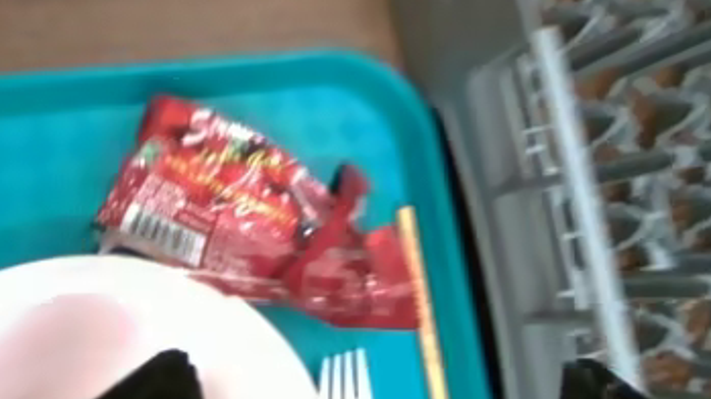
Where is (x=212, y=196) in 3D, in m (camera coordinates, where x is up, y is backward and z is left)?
(0.002, -0.269, 0.057)

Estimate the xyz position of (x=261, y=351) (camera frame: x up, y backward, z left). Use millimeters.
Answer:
(-58, -261, 36)

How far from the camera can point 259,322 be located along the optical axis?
0.867 feet

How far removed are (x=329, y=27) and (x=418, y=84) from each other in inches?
2.03

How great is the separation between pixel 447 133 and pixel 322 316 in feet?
0.33

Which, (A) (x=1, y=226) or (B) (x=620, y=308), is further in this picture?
(A) (x=1, y=226)

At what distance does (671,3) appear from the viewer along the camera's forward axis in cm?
35.7

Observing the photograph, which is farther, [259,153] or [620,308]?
[259,153]

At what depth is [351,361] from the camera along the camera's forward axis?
0.30m

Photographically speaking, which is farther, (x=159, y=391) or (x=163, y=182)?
(x=163, y=182)

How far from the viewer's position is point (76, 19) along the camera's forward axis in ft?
0.93

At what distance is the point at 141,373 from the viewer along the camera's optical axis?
0.284ft

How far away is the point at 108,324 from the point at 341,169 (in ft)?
0.38

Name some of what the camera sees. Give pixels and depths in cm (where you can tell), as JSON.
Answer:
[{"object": "shiny red snack wrapper", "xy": [253, 216], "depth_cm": 27.7}, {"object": "thin wooden stick", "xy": [430, 332]}, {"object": "white round plate", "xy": [33, 373], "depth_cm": 25.8}]

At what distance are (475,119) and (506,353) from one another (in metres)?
0.10

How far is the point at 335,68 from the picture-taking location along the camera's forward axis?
301 mm

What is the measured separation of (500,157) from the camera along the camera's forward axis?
27.0cm

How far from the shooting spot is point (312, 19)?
1.033 feet
